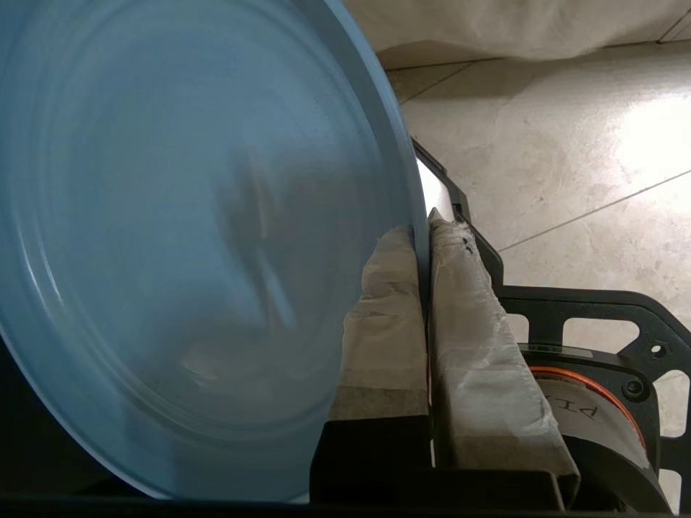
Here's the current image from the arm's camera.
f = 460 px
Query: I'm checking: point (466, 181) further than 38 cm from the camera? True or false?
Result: true
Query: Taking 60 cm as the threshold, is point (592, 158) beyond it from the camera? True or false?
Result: true
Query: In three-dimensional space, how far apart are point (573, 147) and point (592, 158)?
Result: about 4.0 cm
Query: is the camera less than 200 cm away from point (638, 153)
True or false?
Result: true
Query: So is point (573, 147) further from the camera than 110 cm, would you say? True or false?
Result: false
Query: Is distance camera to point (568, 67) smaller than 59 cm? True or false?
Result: false
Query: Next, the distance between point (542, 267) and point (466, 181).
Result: about 23.1 cm
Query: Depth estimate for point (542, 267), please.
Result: about 89.8 cm
